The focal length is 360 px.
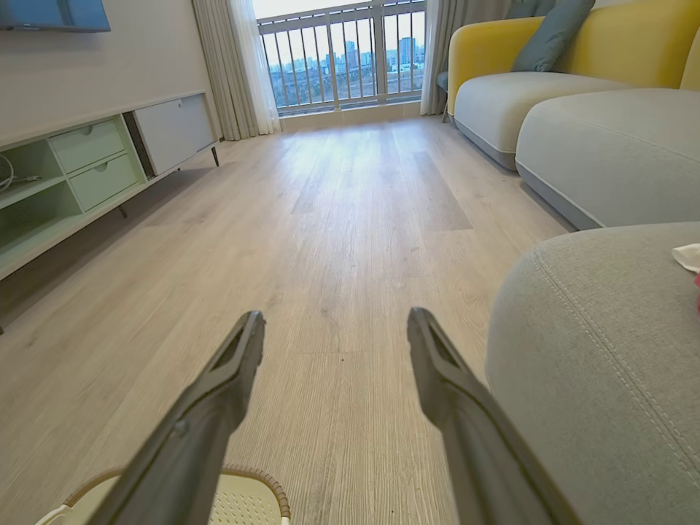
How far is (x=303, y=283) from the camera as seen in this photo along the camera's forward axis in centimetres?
112.0

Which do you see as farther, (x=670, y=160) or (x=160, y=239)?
(x=160, y=239)

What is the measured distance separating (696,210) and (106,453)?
1211mm

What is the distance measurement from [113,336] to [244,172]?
5.402 feet

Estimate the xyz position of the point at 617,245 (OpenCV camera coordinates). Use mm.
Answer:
(309, -20, 426)

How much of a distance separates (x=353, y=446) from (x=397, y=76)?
3897mm

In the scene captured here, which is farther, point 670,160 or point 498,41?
point 498,41

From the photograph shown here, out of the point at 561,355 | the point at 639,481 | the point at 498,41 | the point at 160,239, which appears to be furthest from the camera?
the point at 498,41

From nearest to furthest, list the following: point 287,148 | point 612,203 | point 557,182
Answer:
point 612,203
point 557,182
point 287,148

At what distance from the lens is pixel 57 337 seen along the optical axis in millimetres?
1009

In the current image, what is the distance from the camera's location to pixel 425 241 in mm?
1268

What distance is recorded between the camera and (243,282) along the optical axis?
1.160m

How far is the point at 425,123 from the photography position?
3.191m

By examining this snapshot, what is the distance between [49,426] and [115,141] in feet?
4.257

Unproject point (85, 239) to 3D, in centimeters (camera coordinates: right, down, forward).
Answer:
(-129.2, -11.2, 168.1)

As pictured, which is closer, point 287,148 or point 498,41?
point 498,41

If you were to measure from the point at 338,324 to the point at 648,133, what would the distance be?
0.862 m

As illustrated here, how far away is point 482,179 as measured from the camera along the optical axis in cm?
175.5

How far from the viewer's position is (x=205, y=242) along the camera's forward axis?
1486 mm

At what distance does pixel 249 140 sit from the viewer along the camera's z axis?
11.398 ft

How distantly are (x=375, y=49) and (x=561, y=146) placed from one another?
306.7 cm

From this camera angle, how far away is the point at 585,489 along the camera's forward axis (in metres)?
0.291

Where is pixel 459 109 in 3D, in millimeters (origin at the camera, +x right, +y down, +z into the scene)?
(754, -1059, 2514)
